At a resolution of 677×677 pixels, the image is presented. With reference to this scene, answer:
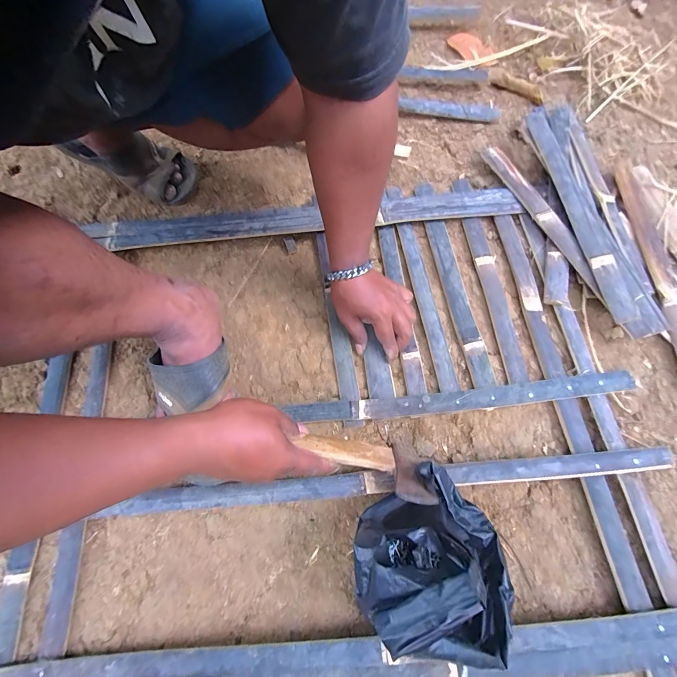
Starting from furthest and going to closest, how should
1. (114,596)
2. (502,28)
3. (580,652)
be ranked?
(502,28) > (114,596) > (580,652)

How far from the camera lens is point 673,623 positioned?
1.168 ft

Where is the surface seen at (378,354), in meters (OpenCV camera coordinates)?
(0.058, 0.023, 0.488)

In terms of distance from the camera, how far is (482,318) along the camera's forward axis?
20.29 inches

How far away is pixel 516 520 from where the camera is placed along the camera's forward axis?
42.4 cm

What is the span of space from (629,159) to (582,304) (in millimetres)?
342

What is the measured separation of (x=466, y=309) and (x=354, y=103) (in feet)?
1.064

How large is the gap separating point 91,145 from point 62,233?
1.253ft

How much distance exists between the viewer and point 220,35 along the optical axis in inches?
14.39

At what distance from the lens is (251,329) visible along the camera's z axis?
0.524 meters

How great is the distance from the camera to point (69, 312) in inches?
11.45

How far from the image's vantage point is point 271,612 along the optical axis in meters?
0.396

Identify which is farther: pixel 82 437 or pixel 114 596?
pixel 114 596

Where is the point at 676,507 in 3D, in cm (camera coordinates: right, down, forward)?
(42.2, 21.2, 42.0)

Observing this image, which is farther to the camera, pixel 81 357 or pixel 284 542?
pixel 81 357

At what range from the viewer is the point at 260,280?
55.6cm

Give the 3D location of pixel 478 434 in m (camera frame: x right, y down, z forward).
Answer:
(0.190, 0.130, 0.456)

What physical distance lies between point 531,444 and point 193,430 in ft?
1.369

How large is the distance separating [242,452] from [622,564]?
0.447 meters

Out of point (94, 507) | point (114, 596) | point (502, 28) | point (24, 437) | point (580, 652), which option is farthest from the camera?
point (502, 28)

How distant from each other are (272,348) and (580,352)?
44.8 centimetres

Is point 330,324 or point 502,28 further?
point 502,28

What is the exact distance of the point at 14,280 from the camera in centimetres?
24.1
